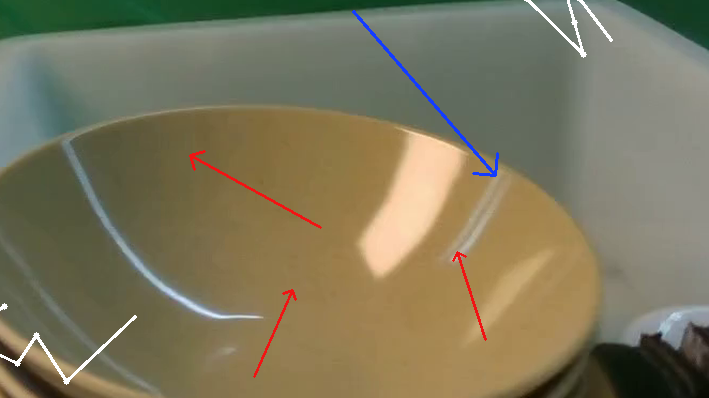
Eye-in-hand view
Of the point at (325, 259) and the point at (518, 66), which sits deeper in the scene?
the point at (518, 66)
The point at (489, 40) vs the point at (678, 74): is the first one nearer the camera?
no
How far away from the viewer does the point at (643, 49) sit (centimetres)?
55.5 centimeters
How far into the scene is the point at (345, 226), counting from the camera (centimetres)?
41.7 centimeters
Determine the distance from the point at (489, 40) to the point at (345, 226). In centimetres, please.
24.6 centimeters
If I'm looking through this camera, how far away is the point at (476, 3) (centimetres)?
64.0 centimeters
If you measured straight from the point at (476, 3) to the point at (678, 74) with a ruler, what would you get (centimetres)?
16.4 centimeters
